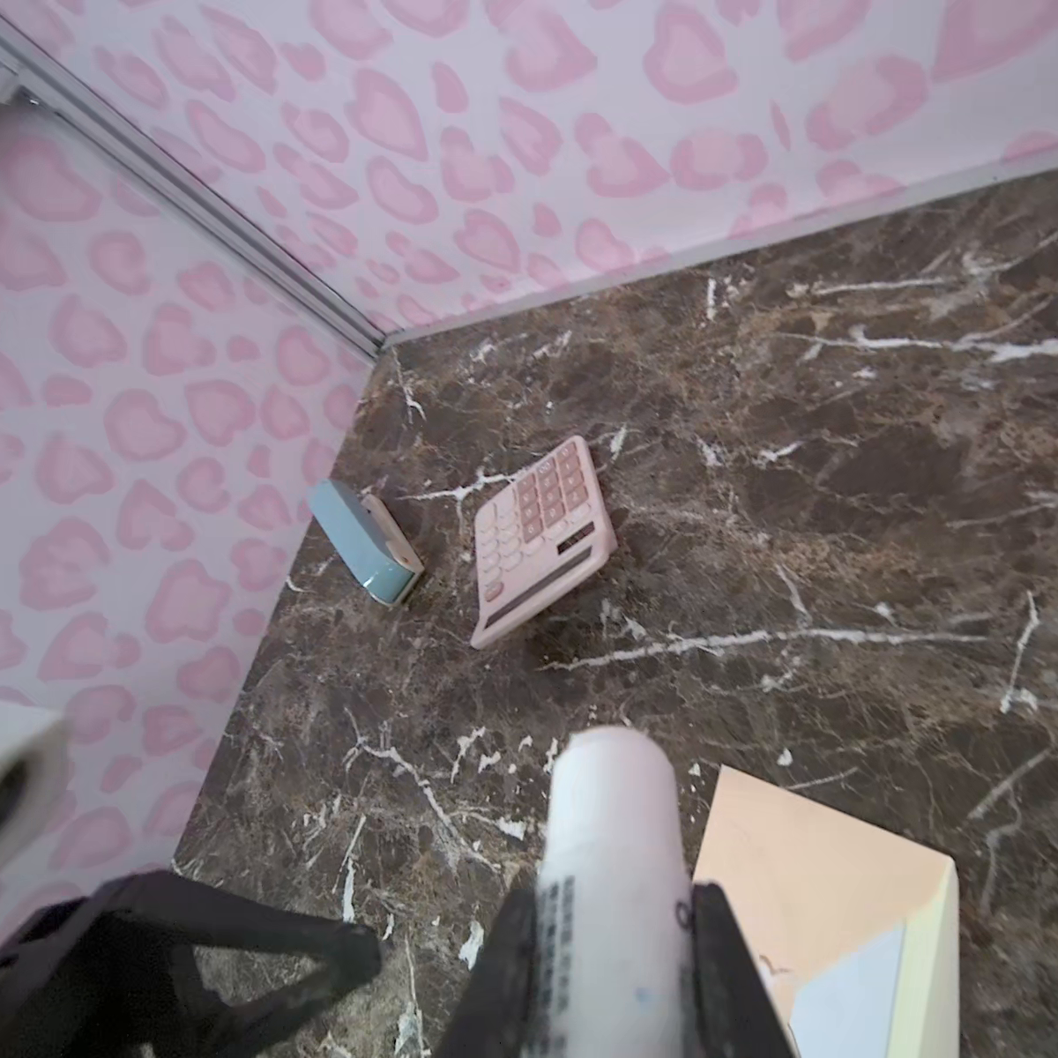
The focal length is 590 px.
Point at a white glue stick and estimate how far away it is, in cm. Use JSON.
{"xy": [614, 887], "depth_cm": 8.3}
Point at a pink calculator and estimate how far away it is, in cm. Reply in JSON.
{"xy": [543, 526], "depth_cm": 44.9}
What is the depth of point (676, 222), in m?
0.516
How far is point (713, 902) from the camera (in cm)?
8.5
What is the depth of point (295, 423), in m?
0.764
